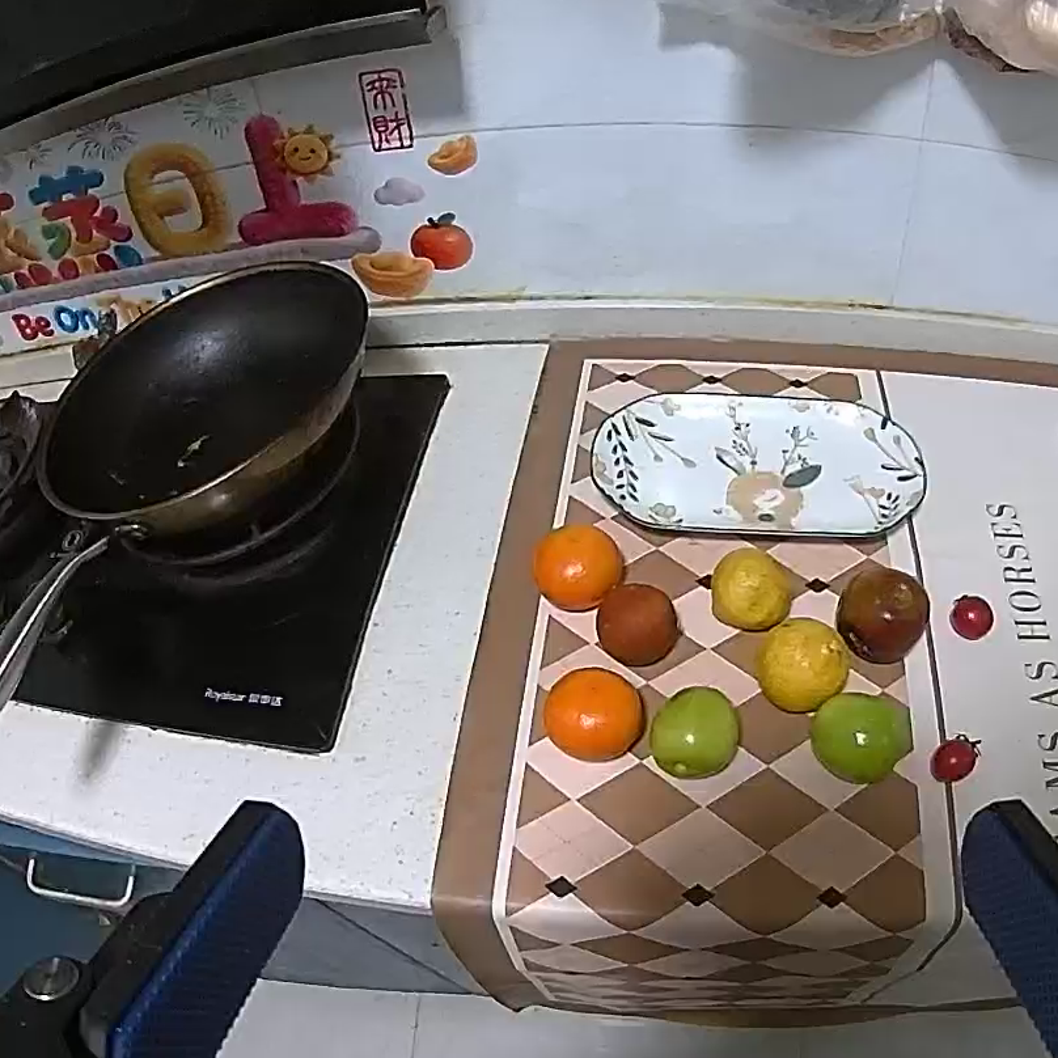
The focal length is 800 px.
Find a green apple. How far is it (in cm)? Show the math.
Location: (859, 731)
Opposite edges: (856, 782), (865, 694)
Span in pixels = √((865 - 856)² + (782 - 694)²) = 88 px
Actual span ≈ 5.6 cm
Depth = focal length · actual span / span in pixels = 800 · 5.6 / 88 = 50.9 cm
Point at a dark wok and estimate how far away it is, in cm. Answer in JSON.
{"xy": [212, 400], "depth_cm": 65.9}
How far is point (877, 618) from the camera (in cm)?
52.8
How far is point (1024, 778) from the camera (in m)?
0.493
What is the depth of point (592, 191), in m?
0.671
